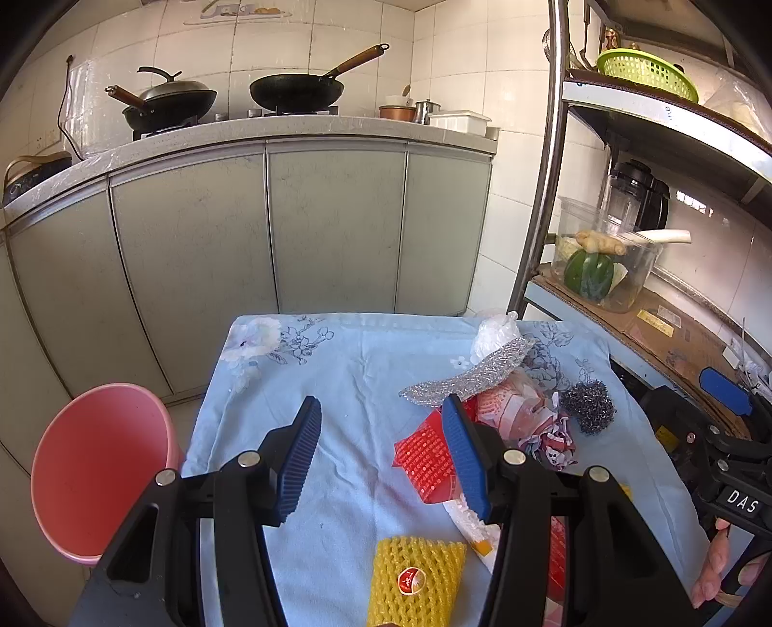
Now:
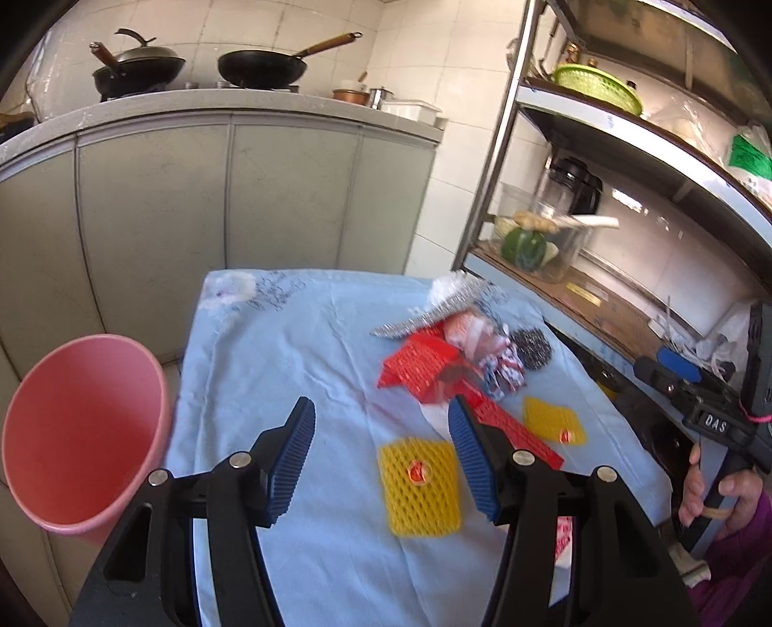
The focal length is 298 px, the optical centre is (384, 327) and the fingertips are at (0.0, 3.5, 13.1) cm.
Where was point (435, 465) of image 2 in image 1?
[431, 574]
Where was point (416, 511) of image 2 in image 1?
[394, 622]
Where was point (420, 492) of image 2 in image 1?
[405, 603]
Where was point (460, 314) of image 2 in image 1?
[493, 390]
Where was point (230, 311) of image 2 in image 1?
[247, 366]
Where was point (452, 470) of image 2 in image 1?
[450, 581]
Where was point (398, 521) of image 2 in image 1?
[374, 625]
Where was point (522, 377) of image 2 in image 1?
[571, 456]
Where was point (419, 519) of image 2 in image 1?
out of view
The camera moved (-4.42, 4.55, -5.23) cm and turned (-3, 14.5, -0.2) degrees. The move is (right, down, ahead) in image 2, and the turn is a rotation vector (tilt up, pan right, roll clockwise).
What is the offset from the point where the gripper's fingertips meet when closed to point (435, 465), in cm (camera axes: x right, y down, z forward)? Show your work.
Same point in image 1: (431, 574)
Lens distortion: too large to triangulate
Estimated depth ≈ 19.9 cm
Right of the camera ≈ 3.8 cm
Down from the camera ≈ 10.1 cm
From the fingertips = (right, down, depth) - fingertips = (3.8, 10.1, 19.9) - (0.0, 3.5, 13.1) = (3.8, 6.6, 6.8) cm
Between the fingers? no
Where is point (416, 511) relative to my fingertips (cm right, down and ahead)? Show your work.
Same point in image 1: (394, 622)
Lens distortion: large, but it has little effect on this depth
Without the rotation = (394, 622) rotated by (3, -14.5, 0.2) degrees = (318, 599)
Parallax in x = 318 - 416 = -98 px
Pixels from centre = 318 - 384 = -66 px
Depth = (focal length · move right - pixels from centre · move ahead) / parallax = (298 · (-4.42) - (-66) · (-5.23)) / (-98) = (-1317.16 - 345.18) / (-98) = -1662.34 / (-98) = 17.0 cm
Right of the camera ≈ 2.1 cm
Down from the camera ≈ 12.3 cm
From the fingertips = (right, down, depth) - fingertips = (2.1, 12.3, 17.0) - (0.0, 3.5, 13.1) = (2.1, 8.8, 3.9) cm
Between the fingers? no
